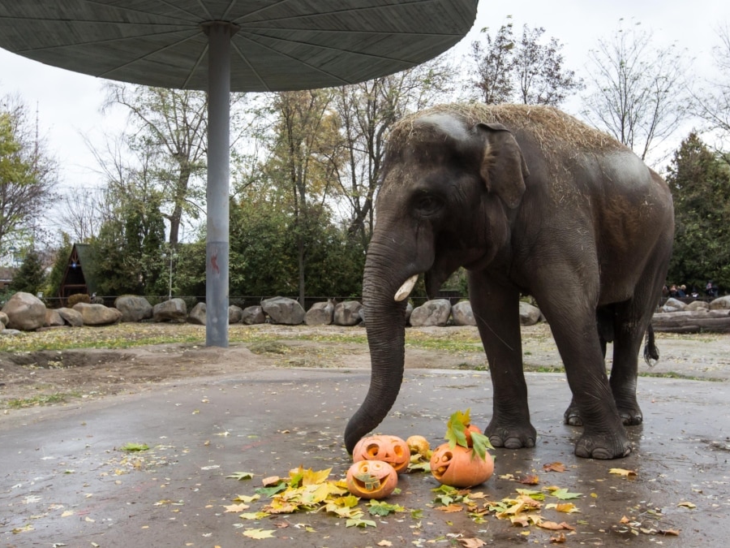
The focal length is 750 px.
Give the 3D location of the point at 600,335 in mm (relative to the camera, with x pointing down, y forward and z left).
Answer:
(545, 6588, -2084)

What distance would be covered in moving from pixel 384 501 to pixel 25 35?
567 inches

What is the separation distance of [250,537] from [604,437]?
8.60 ft

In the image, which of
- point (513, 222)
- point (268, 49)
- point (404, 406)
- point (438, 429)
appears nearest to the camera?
point (513, 222)

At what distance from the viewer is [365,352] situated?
1536cm

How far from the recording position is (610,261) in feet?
18.3

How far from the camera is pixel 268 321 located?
28.9 m

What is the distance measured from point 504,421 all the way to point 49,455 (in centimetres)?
323

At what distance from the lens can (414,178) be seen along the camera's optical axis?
467 centimetres

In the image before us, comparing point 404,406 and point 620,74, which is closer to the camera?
point 404,406

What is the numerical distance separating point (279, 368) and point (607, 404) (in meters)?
7.50

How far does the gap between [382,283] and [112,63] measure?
48.4 feet

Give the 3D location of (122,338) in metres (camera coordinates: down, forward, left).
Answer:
(1.67, 19.76, 6.32)

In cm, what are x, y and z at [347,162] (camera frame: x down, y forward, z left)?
(-535, 3620, 83)

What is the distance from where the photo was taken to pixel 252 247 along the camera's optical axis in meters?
31.9

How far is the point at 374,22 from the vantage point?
570 inches

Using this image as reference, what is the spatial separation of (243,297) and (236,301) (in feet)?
1.88

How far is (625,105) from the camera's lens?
108ft

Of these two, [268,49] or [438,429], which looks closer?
[438,429]

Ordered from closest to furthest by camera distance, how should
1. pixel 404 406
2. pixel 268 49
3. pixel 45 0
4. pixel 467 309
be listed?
1. pixel 404 406
2. pixel 45 0
3. pixel 268 49
4. pixel 467 309

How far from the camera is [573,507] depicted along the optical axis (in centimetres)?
380

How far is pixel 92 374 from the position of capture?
10.8m
